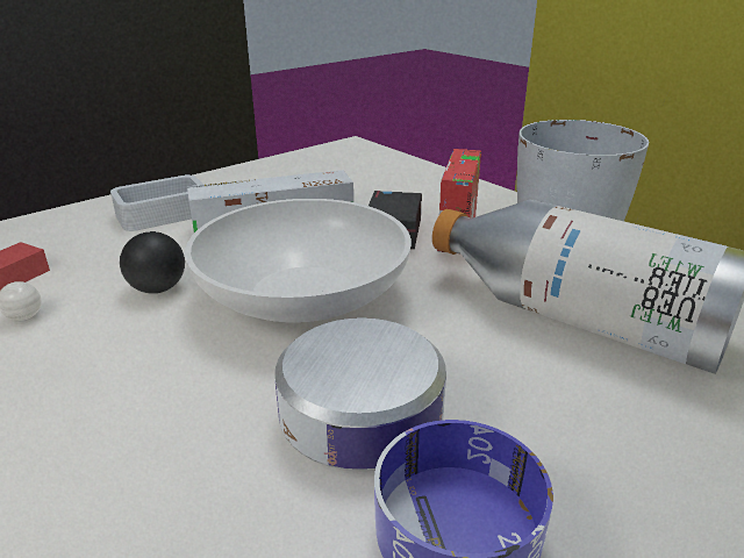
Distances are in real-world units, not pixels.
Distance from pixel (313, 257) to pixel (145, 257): 119 millimetres
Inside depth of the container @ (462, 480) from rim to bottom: 27 millimetres
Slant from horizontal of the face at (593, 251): 43°
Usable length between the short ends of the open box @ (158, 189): 65 millimetres
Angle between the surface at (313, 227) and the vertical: 40°
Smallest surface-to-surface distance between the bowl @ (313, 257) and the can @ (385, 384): 15 millimetres
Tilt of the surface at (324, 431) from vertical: 0°
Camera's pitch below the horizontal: 29°
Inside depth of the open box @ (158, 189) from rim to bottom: 18 millimetres
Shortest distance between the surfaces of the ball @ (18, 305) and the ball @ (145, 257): 51 millimetres
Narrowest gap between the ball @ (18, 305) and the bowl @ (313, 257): 99 millimetres
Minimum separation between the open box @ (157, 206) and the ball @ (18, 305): 124 millimetres
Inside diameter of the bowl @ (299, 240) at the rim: 140 millimetres
